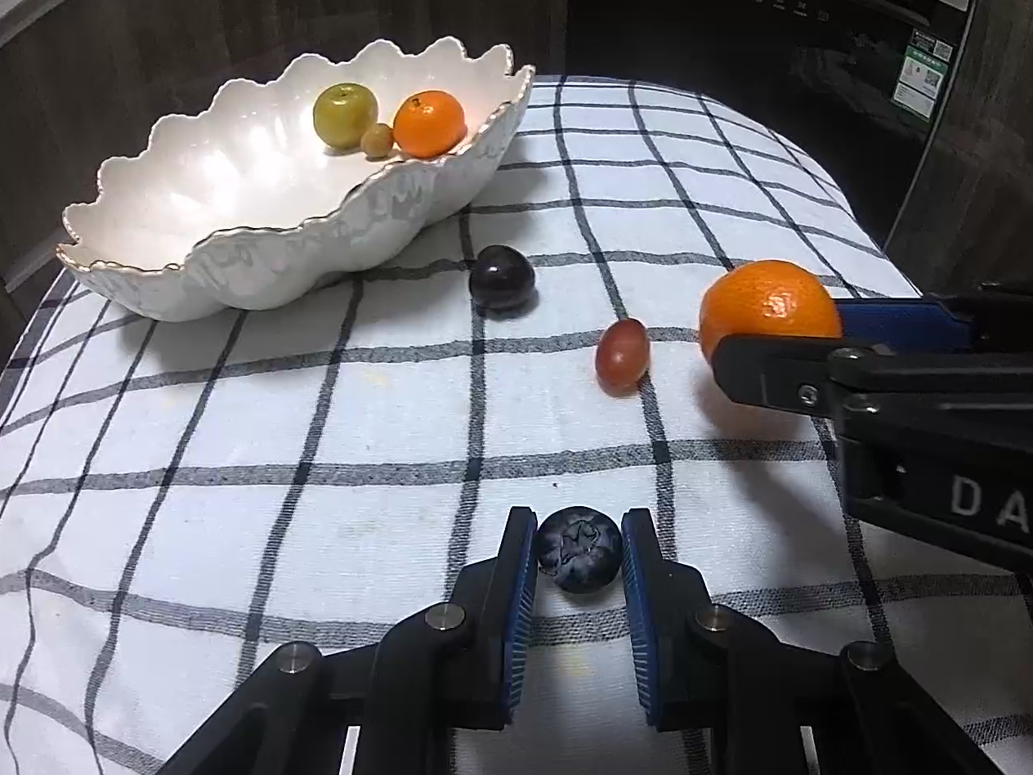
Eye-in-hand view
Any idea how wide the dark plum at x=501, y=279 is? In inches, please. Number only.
1.0
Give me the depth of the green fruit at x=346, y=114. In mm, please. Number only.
267
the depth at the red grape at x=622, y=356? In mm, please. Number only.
171
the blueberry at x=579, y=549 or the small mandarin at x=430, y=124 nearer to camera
blueberry
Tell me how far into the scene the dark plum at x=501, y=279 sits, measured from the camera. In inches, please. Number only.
7.5
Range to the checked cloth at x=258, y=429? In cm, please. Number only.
16.1
